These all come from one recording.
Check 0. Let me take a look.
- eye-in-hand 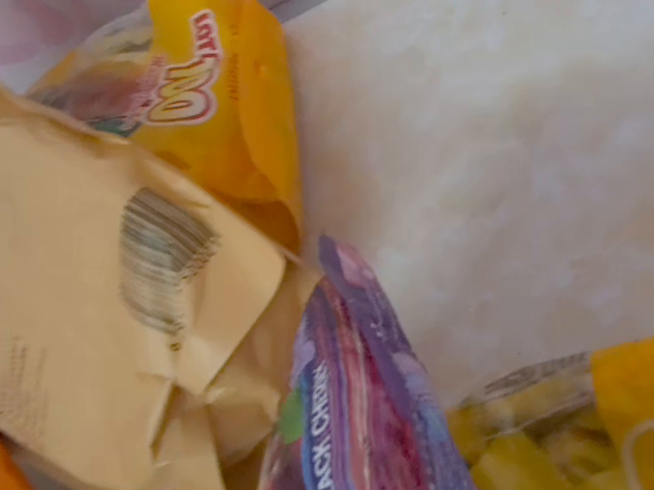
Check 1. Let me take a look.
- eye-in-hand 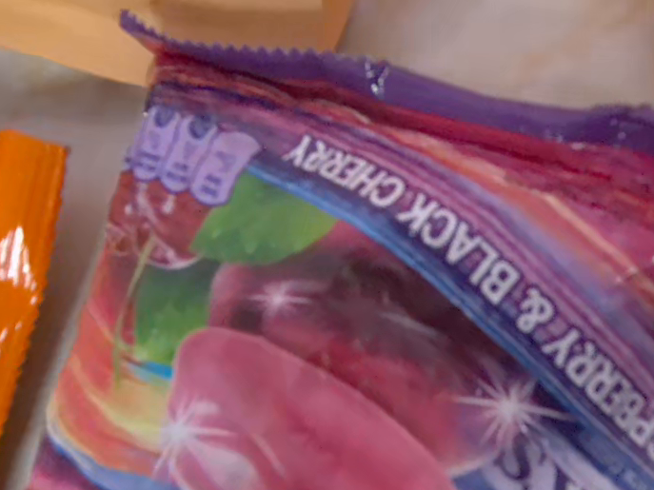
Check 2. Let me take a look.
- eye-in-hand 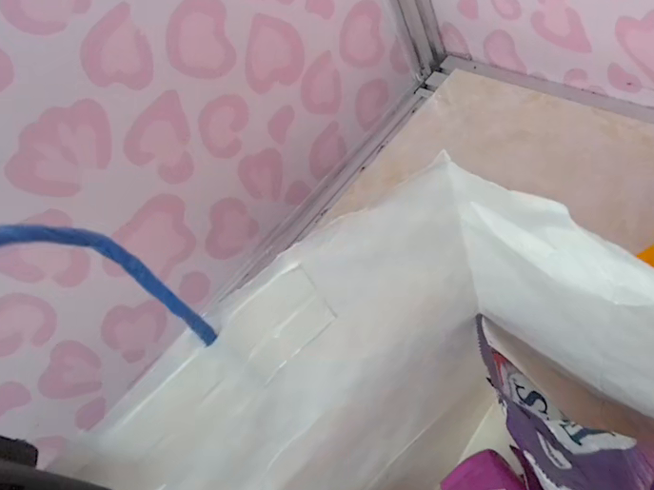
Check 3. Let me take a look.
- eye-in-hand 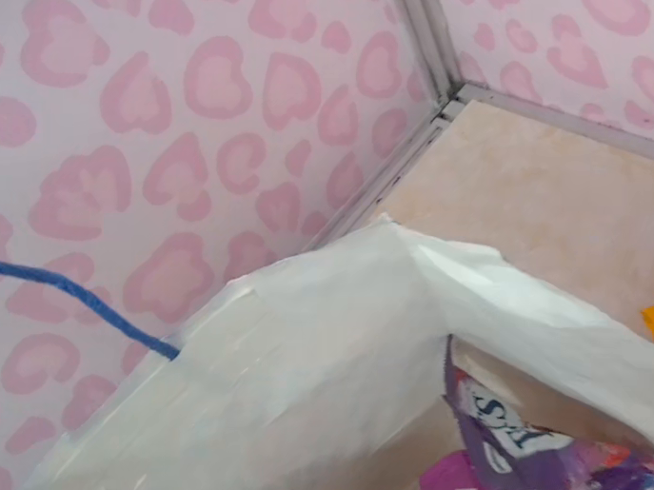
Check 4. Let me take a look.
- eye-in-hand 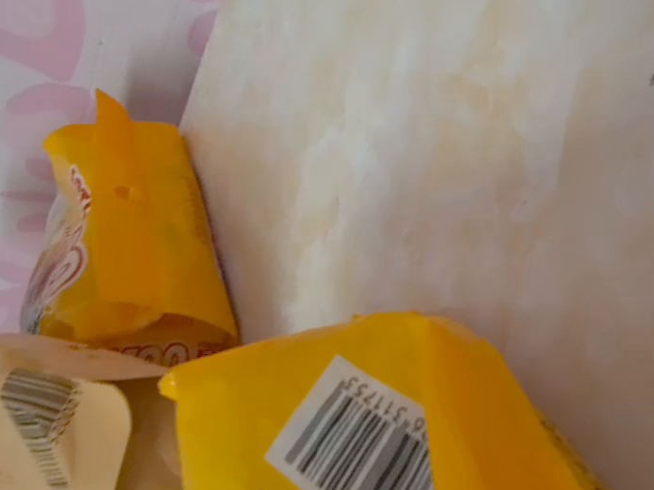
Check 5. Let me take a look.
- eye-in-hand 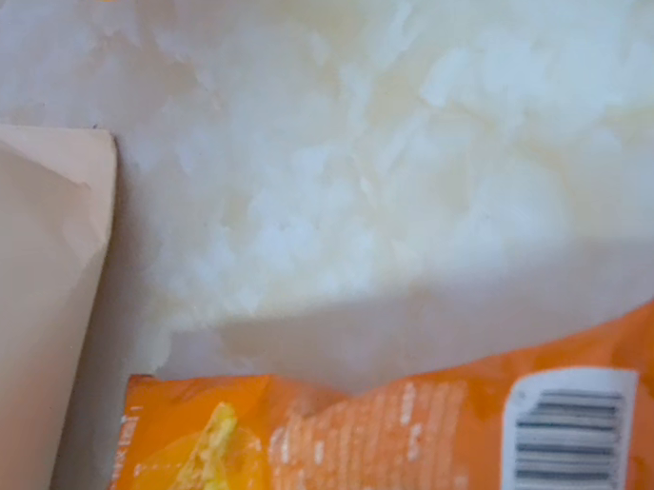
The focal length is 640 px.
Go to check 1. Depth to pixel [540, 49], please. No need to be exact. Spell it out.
Eleven centimetres
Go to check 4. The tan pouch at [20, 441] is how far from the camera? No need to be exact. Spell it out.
Twenty-five centimetres
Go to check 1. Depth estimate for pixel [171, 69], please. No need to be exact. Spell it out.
Ten centimetres
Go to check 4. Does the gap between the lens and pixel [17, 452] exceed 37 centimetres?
Nope
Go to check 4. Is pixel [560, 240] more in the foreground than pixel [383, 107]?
Yep
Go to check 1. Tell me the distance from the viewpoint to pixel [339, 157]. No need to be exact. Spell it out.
Eight centimetres
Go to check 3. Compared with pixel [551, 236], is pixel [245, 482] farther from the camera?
Nope
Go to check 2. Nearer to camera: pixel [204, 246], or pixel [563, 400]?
Pixel [563, 400]
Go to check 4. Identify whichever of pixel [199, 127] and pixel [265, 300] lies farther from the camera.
Pixel [199, 127]
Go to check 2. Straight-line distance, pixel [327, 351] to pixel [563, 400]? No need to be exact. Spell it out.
Eleven centimetres
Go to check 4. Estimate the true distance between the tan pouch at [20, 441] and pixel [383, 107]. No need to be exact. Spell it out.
Seventeen centimetres
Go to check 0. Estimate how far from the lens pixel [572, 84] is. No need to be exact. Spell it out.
Twenty-five centimetres
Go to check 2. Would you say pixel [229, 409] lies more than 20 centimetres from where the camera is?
Yep
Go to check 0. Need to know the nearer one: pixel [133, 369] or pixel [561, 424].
Pixel [561, 424]
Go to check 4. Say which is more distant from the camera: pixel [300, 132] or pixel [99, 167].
Pixel [99, 167]
